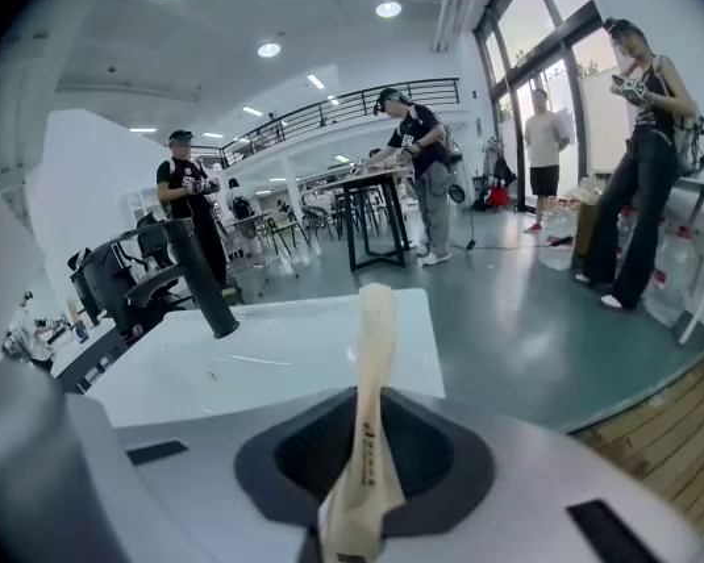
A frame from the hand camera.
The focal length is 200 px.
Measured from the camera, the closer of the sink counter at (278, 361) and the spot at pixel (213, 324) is the sink counter at (278, 361).
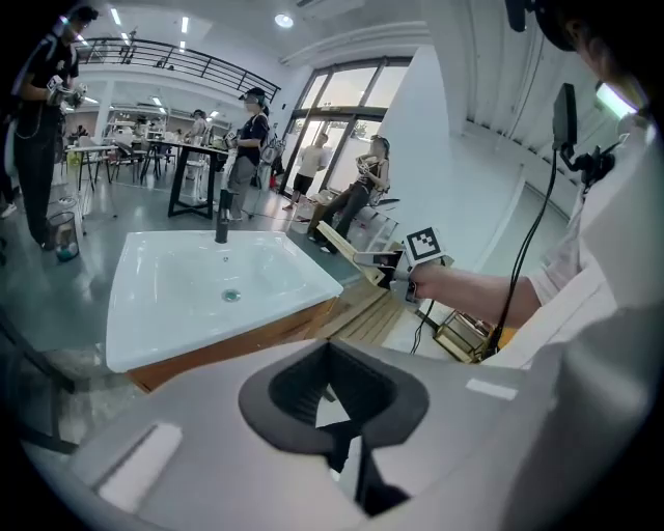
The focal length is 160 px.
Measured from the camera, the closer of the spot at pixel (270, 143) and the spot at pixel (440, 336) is the spot at pixel (270, 143).
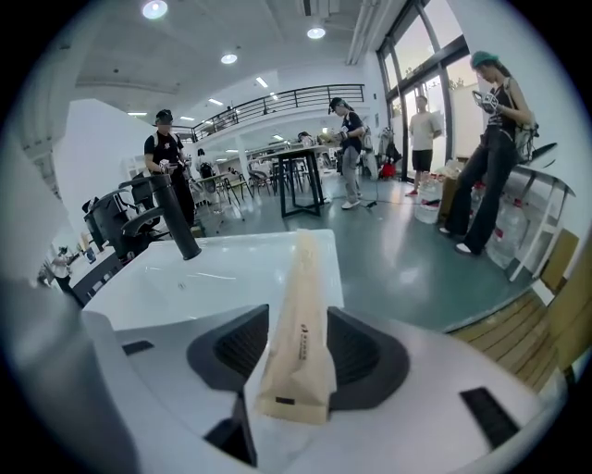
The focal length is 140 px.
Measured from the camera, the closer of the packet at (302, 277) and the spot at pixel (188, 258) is the packet at (302, 277).
